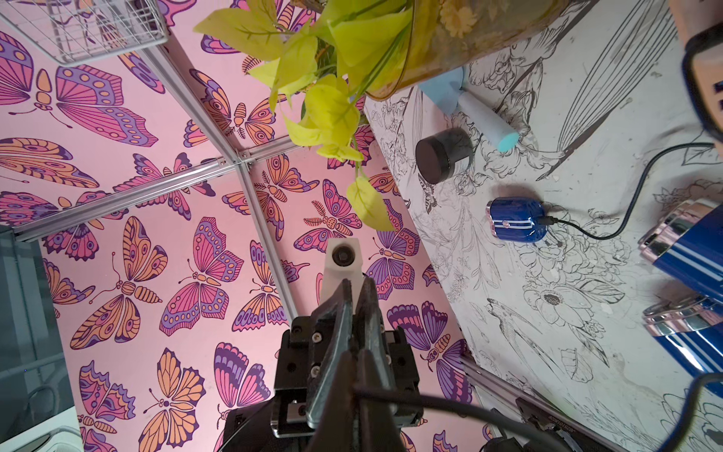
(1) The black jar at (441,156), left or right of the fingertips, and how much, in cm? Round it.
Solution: 12 centimetres to the right
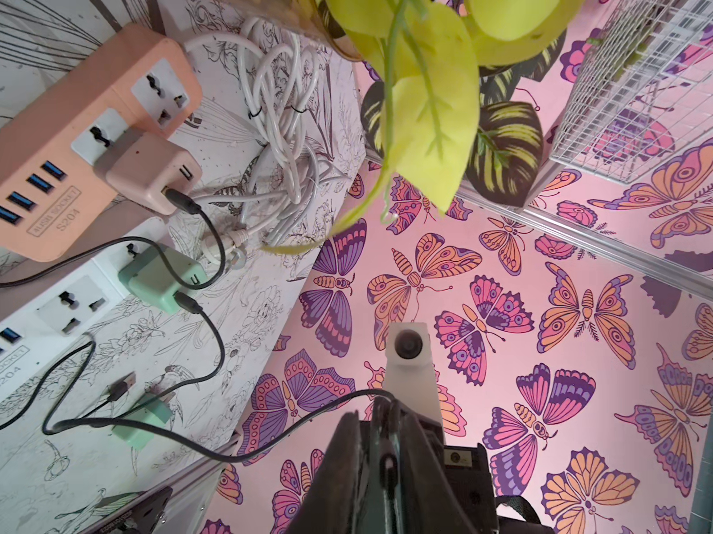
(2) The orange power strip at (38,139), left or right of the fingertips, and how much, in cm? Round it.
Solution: 19 centimetres to the left
